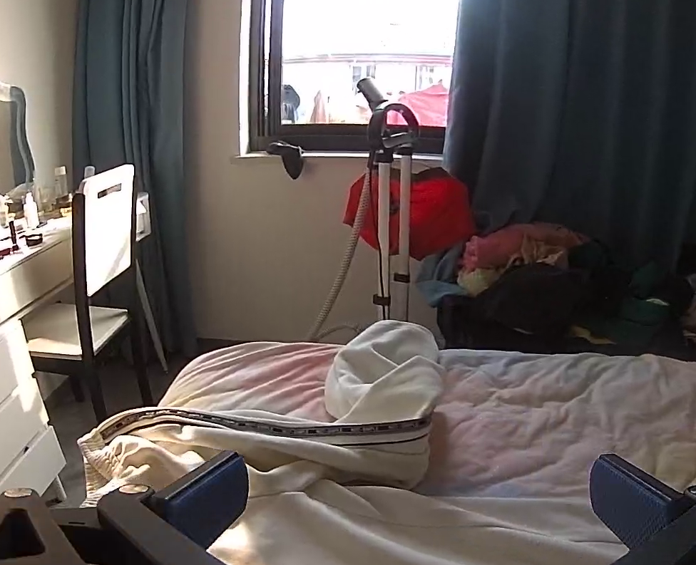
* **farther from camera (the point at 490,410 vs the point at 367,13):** The point at 367,13
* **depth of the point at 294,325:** 7.3 feet
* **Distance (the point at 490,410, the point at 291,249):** 4.6 feet
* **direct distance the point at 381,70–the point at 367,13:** 0.8 feet
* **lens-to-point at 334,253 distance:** 6.9 feet
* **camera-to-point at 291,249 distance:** 7.0 feet
